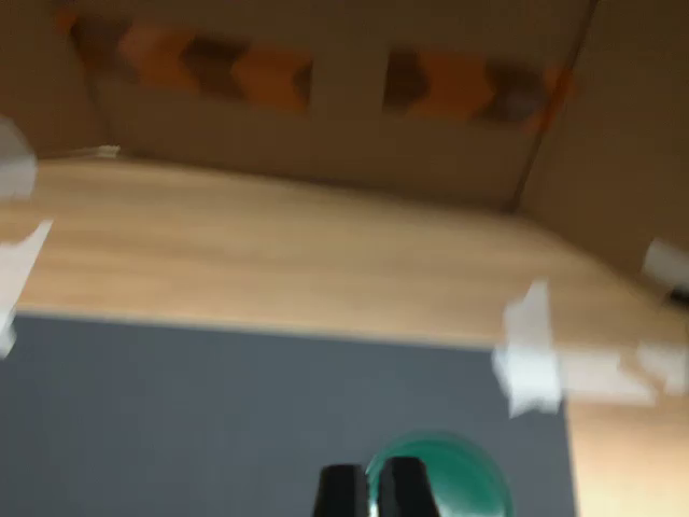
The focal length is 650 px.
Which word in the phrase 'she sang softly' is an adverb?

Softly

Pixel (235, 492) and pixel (612, 234): which one is nearer to the camera?

Pixel (235, 492).

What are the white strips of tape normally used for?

They are used to stick things together or hold them in place.

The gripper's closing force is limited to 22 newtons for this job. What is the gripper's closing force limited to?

It is limited to 22 newtons.

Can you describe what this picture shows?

A blurry view of two dark gripper fingers in front of a round green object on a dark grey sheet, which is taped to a light wooden surface with brown cardboard behind it.

What is the true 3D distance from the point at pixel (440, 474) to pixel (645, 500)?

0.119 m.

Judge whether the point at pixel (440, 474) lies more than 0.8 m away from the camera.

No.

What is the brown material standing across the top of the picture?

It looks like cardboard.

